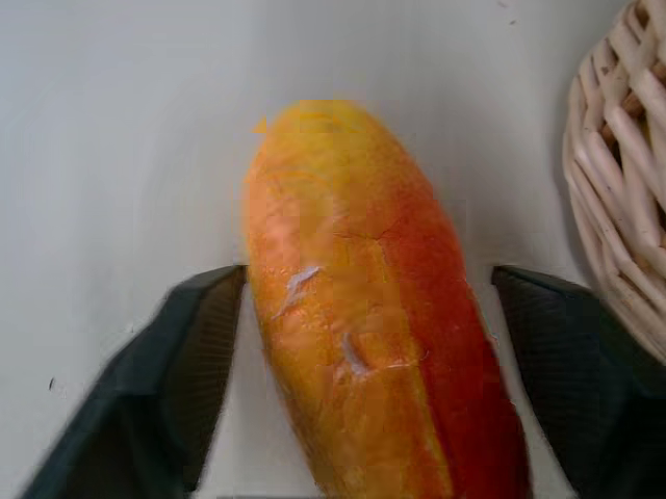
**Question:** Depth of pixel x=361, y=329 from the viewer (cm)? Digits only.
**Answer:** 7.0

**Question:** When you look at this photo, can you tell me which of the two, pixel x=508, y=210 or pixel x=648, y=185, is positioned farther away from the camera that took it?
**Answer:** pixel x=508, y=210

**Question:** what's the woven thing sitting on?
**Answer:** a pale, whitish surface

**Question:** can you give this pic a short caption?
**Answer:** gripper reaching around a colourful fruit-like object

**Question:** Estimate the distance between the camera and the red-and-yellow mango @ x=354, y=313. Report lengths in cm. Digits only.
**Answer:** 7.1

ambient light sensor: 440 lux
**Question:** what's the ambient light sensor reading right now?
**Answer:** the ambient light sensor reads 440 lux.

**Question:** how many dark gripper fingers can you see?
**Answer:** two

